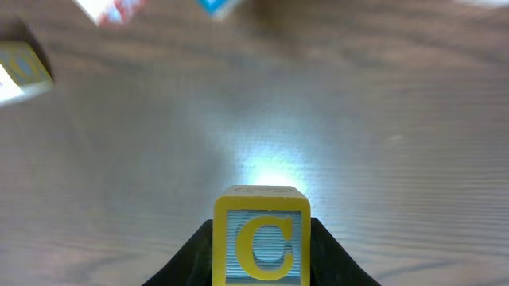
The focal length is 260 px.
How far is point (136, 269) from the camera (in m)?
0.268
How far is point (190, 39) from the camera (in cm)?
18.0
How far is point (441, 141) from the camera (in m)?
0.199
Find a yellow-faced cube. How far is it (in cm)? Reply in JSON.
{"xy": [262, 214], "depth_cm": 7.8}
